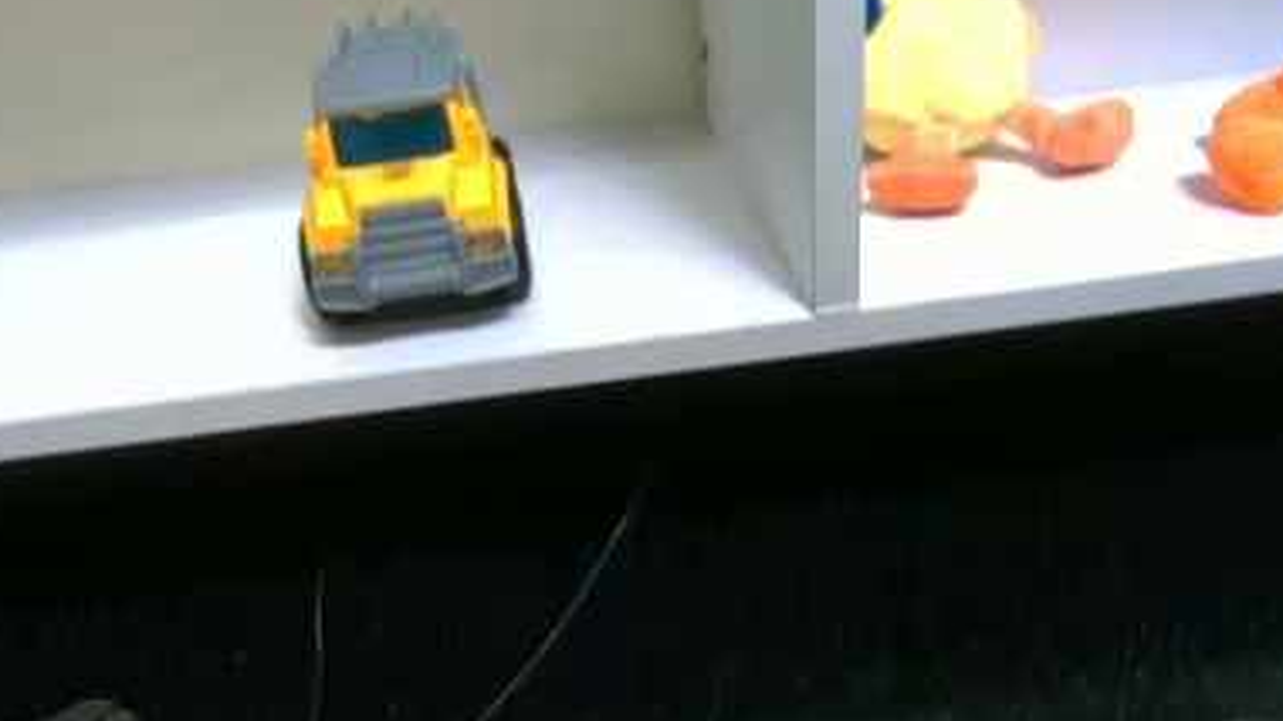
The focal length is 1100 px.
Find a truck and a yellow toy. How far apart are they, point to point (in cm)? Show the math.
Truck: pixel (411, 238), depth ~ 29.2 cm
Yellow toy: pixel (952, 35), depth ~ 34.0 cm
Difference across the image ~ 17.6 cm
Depth difference = 34.0 - 29.2 = 4.8 cm
Straight-line distance = sqrt(difference across the image**2 + depth difference**2) = sqrt(17.6**2 + 4.8**2) = 18.2 cm
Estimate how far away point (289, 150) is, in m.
0.46
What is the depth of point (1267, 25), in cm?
42.6
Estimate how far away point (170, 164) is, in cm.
45.7
